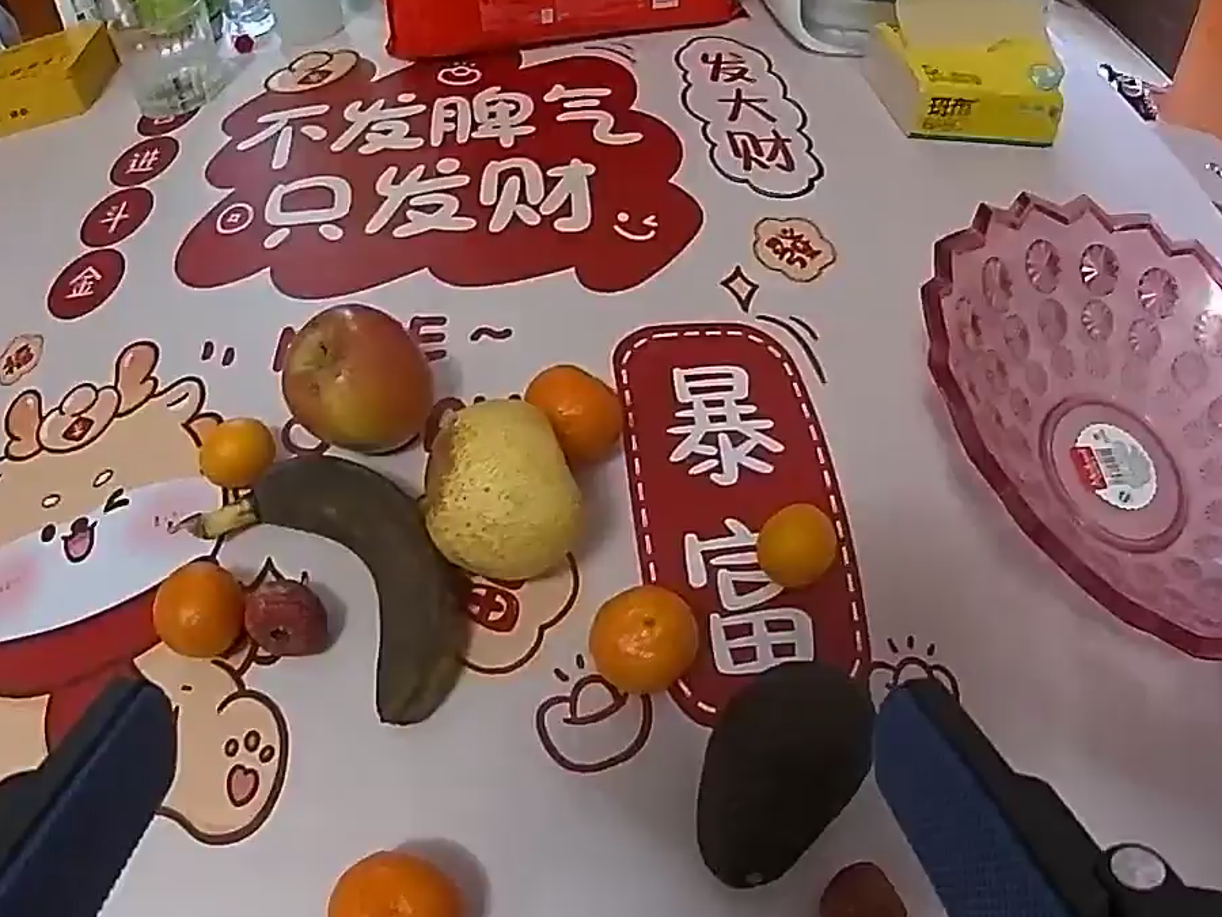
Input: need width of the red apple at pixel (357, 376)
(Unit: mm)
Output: Around 69 mm across.
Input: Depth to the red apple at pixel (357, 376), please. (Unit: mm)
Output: It's roughly 353 mm from the lens.
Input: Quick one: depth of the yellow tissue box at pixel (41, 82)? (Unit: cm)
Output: The depth is 59.6 cm.
